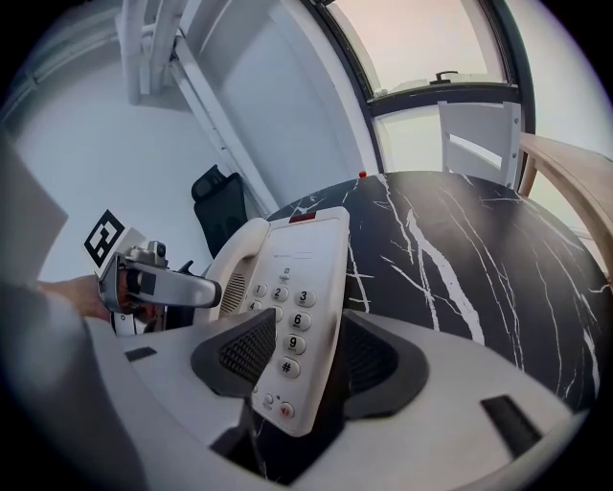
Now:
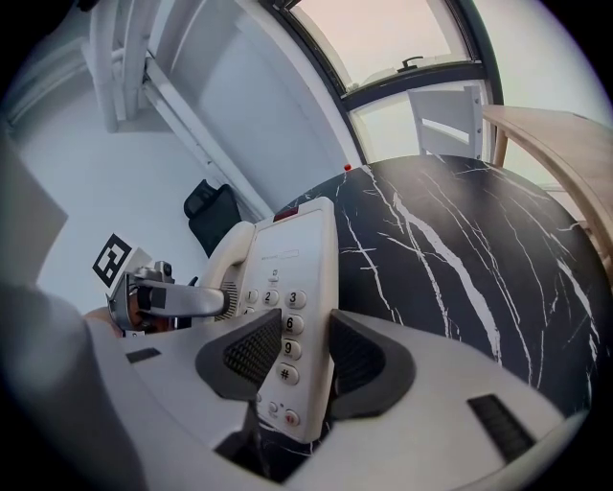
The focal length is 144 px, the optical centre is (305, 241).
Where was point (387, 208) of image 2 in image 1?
[398, 227]
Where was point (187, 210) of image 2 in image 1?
[194, 193]
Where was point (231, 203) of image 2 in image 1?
[238, 192]
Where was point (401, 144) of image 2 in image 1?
[424, 158]
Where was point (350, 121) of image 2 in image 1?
[373, 127]
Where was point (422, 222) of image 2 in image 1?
[439, 253]
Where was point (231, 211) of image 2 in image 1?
[237, 200]
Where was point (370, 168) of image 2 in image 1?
[386, 178]
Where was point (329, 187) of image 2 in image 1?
[338, 192]
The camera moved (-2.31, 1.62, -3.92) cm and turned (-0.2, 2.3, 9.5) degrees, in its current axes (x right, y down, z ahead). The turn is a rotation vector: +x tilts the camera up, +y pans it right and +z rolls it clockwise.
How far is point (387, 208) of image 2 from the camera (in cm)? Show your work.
Same point in image 1: (398, 227)
Lens distortion: too large to triangulate
Depth ≈ 22.9 cm
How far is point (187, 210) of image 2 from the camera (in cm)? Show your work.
Same point in image 1: (194, 193)
Lens distortion: too large to triangulate
Depth ≈ 91.2 cm
